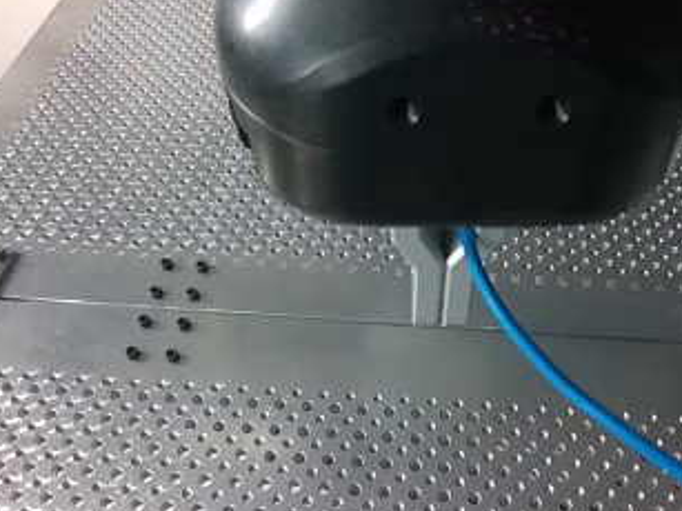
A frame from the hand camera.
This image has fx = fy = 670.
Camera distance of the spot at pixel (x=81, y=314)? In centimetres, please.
55.5 cm
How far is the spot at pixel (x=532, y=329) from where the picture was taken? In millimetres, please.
528 mm
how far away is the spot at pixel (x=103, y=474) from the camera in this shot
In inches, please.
18.2 in
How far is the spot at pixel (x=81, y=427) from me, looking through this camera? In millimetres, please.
486 mm
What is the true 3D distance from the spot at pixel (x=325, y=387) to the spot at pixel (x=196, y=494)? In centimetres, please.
11.4 cm
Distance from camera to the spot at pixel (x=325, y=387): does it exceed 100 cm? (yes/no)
no
